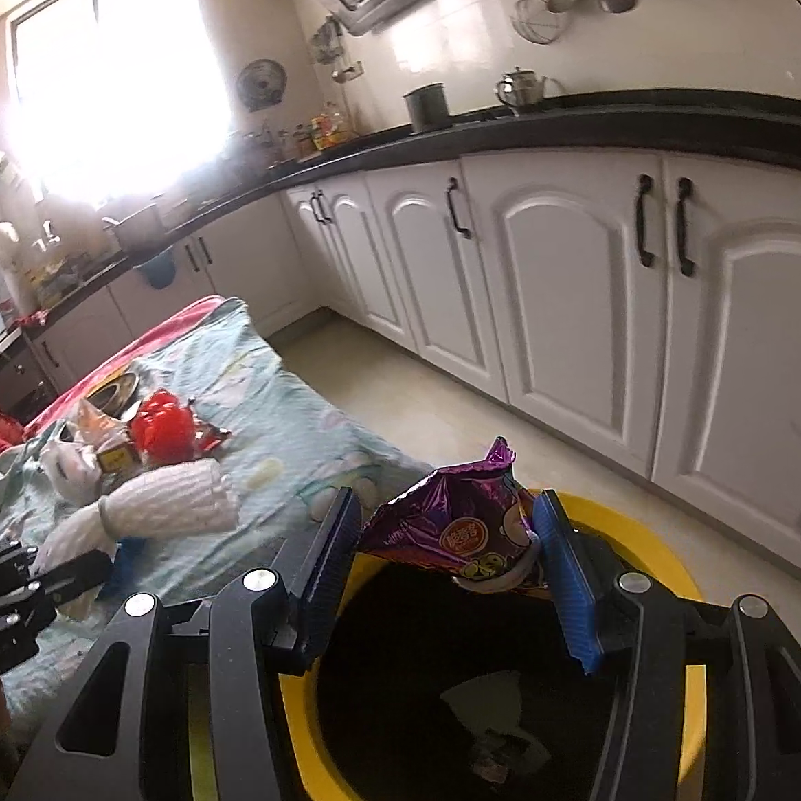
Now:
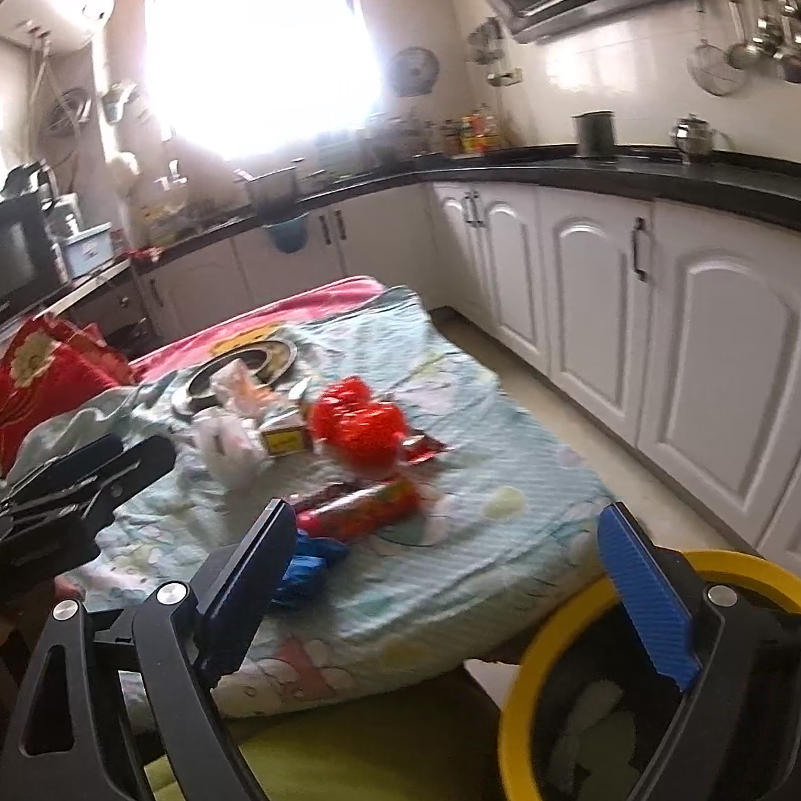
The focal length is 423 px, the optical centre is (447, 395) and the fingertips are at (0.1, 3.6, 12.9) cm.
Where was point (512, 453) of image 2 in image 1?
[281, 427]
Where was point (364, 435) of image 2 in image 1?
[154, 436]
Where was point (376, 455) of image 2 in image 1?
[169, 452]
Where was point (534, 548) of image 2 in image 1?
[280, 509]
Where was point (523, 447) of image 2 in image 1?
[291, 419]
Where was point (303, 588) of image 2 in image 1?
[113, 575]
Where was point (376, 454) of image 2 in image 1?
[169, 451]
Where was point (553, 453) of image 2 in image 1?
[315, 420]
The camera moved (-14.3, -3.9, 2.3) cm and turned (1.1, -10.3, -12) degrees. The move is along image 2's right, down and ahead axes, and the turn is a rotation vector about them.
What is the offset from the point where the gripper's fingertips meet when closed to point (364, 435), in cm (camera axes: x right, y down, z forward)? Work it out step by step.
Match in image 1: (154, 436)
Lens distortion: too large to triangulate
Estimated depth ≈ 33.9 cm
Right of the camera = (x - centre x) * depth / focal length = (364 - 447) * 33.9 / 423 = -6.7 cm
Down from the camera = (y - centre y) * depth / focal length = (435 - 395) * 33.9 / 423 = 3.2 cm
Offset = (right, down, depth) - fingertips = (-6.7, 3.2, 33.9) - (0.1, 3.6, 12.9) = (-6.8, -0.4, 21.0) cm
Is that point where the fingertips would close? no
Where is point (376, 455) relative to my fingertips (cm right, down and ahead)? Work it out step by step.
Match in image 1: (169, 452)
Lens distortion: too large to triangulate
Estimated depth ≈ 35.2 cm
Right of the camera = (x - centre x) * depth / focal length = (376 - 447) * 35.2 / 423 = -5.9 cm
Down from the camera = (y - centre y) * depth / focal length = (455 - 395) * 35.2 / 423 = 5.0 cm
Offset = (right, down, depth) - fingertips = (-5.9, 5.0, 35.2) - (0.1, 3.6, 12.9) = (-6.0, 1.4, 22.3) cm
Is that point where the fingertips would close? no
